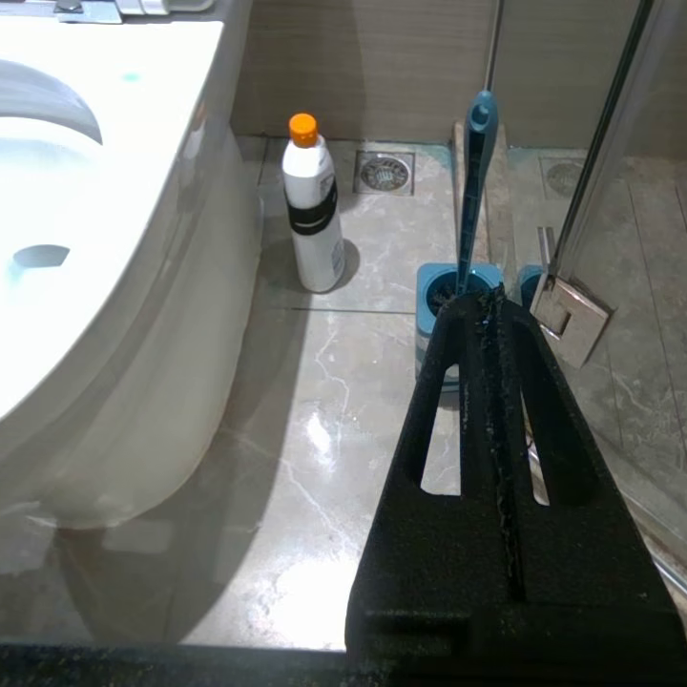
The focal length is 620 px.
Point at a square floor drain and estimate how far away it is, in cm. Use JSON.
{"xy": [385, 168], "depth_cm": 93.1}
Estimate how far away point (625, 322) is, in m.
0.470
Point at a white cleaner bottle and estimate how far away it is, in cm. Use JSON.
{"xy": [308, 170], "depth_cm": 66.2}
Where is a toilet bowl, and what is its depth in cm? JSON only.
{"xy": [36, 206], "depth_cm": 61.6}
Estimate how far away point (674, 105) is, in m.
0.334
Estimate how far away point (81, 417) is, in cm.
40.9
